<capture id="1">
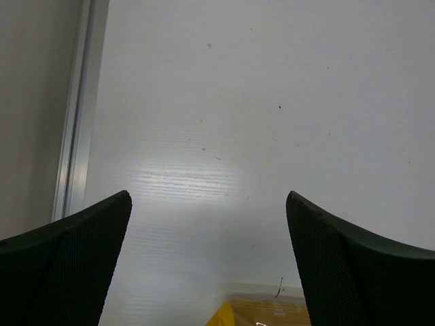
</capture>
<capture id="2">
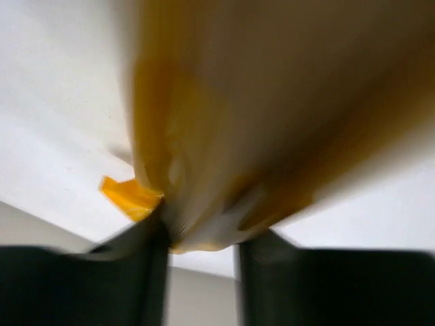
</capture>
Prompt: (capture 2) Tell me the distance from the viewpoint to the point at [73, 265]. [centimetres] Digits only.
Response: 3.3

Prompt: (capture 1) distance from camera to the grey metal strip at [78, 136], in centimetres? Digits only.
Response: 36.3

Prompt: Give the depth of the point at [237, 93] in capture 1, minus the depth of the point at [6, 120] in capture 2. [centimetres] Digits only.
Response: 22.4

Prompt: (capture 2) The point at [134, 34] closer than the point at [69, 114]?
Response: Yes.

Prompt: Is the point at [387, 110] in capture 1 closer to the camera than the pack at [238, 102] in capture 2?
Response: No.

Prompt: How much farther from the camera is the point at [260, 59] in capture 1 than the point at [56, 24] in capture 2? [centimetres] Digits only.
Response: 30.3

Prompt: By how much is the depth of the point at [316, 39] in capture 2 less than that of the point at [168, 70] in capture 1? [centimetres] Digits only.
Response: 31.2

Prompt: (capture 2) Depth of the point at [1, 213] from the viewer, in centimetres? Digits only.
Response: 40.8

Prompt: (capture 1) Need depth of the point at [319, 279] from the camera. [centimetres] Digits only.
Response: 9.8

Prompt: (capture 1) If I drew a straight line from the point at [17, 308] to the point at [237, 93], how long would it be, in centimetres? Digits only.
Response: 35.1

